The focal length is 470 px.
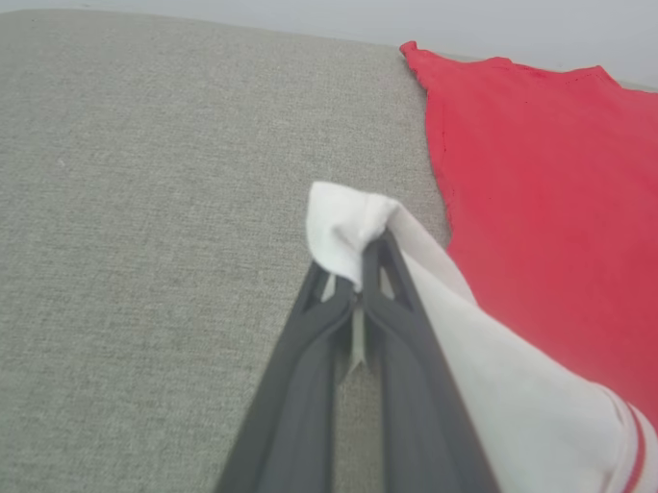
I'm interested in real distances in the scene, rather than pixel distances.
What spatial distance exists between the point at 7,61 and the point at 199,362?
0.297 m

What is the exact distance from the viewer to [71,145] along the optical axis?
0.273 m

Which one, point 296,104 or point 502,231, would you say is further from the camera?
point 296,104

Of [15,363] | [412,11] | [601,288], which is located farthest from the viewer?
[412,11]

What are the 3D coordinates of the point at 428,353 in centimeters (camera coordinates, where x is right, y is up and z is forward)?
(1.5, -1.6, 7.3)

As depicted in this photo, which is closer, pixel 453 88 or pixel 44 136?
pixel 44 136

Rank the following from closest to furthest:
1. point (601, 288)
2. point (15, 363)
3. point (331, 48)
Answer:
1. point (15, 363)
2. point (601, 288)
3. point (331, 48)

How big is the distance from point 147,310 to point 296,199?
0.091 meters

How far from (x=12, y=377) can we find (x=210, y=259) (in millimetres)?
84

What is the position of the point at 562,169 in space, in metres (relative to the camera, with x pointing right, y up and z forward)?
(0.156, 0.051, 0.298)

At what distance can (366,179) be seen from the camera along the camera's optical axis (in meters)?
0.267

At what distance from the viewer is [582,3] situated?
21.12 inches

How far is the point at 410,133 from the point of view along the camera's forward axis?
0.308 meters

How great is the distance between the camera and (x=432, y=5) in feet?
1.826

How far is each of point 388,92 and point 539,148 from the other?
0.391 feet

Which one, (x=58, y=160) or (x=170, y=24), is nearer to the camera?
(x=58, y=160)

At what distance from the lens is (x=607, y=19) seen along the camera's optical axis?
54.7cm

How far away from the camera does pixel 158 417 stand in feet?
0.588

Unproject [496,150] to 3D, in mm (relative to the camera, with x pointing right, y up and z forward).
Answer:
(113, 65, 304)

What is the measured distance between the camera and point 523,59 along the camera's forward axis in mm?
593

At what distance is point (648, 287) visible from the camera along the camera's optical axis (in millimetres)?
235

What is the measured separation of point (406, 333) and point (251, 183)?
19.7 cm
